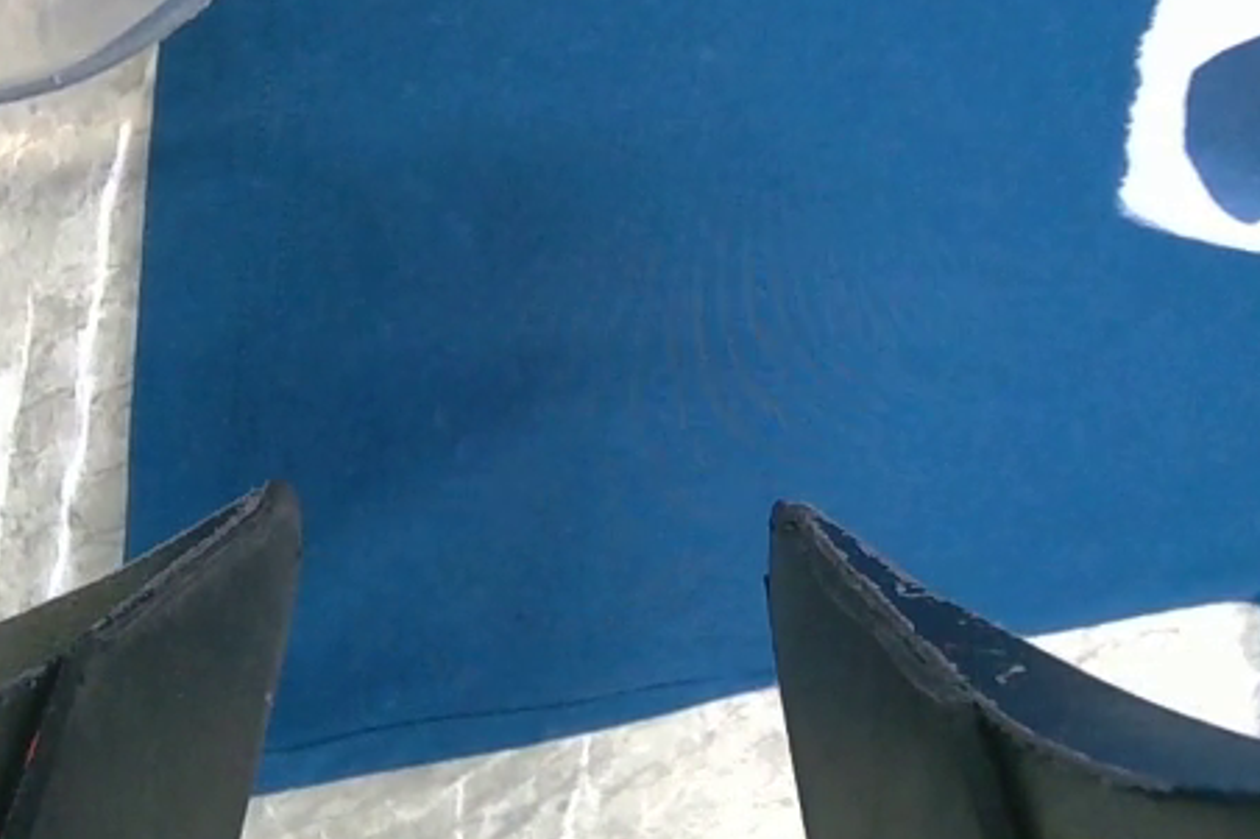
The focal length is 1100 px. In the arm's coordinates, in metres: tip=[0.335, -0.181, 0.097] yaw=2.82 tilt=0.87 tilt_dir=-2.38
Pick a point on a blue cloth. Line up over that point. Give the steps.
Blue cloth: at (636, 168)
Going straight down, the gripper lands at: (350, 426)
Gap right in the picture: about 0.065 m
Gap up in the picture: about 0.053 m
Picture right, in the arm's axes = (cos(yaw), sin(yaw)) = (cos(2.82), sin(2.82)) = (-0.949, 0.316)
Picture up, in the arm's axes = (-sin(yaw), cos(yaw)) = (-0.316, -0.949)
Move = gap right * picture right + gap up * picture up = 0.065 * (-0.949, 0.316) + 0.053 * (-0.316, -0.949) = (-0.078, -0.030) m
New position = tip + move = (0.335, -0.181) + (-0.078, -0.030) = (0.257, -0.211) m
Length of the move = sqrt((-0.078)^2 + (-0.030)^2) = 0.084 m
Lined up already (within 0.02 m)? 0.084 >= 0.02, so no
